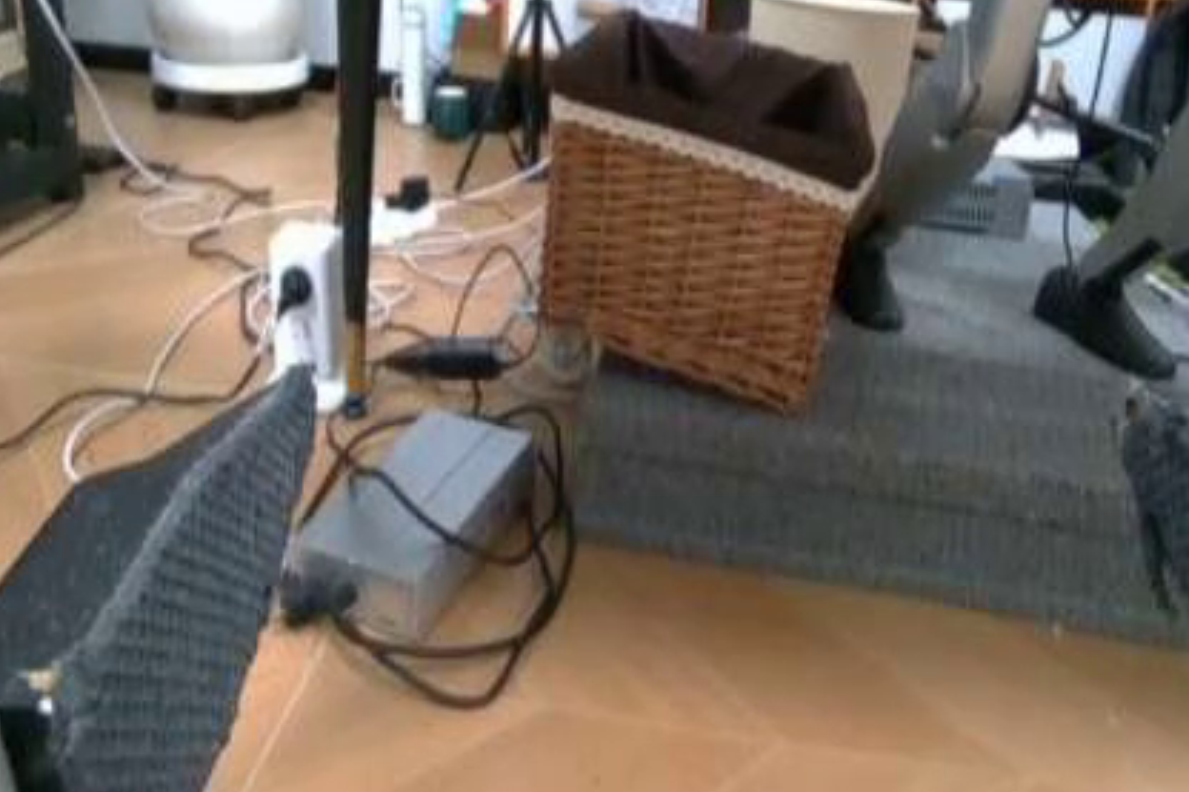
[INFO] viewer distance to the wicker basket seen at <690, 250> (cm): 92.2
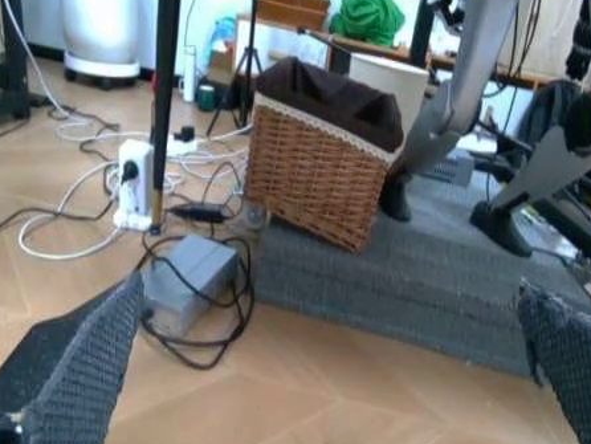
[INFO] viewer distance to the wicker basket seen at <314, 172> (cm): 92.2
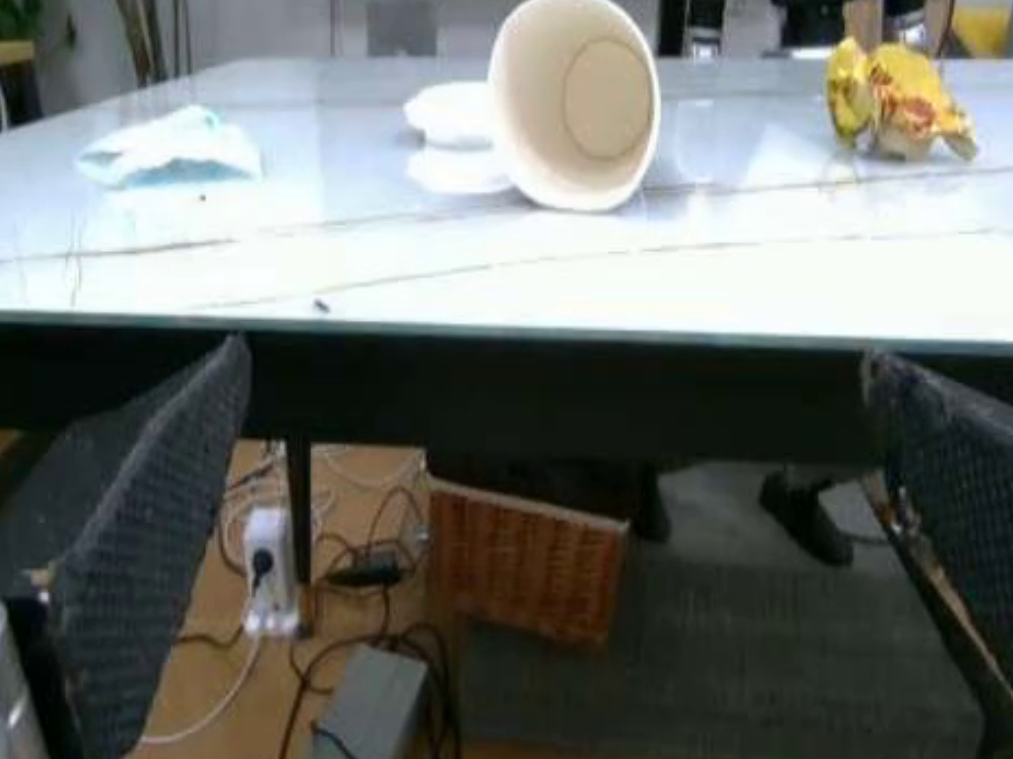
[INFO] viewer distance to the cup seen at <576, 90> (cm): 37.7
